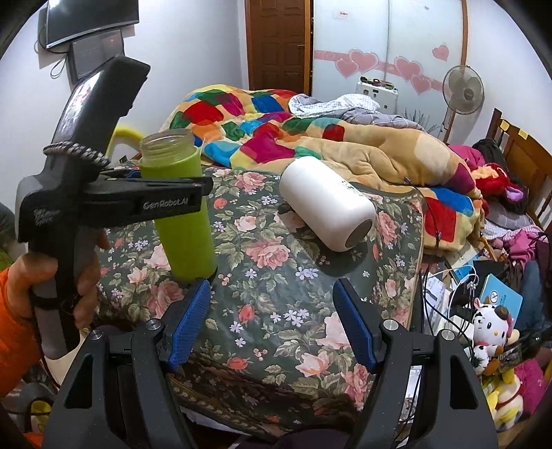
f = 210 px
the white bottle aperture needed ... 8.0 cm
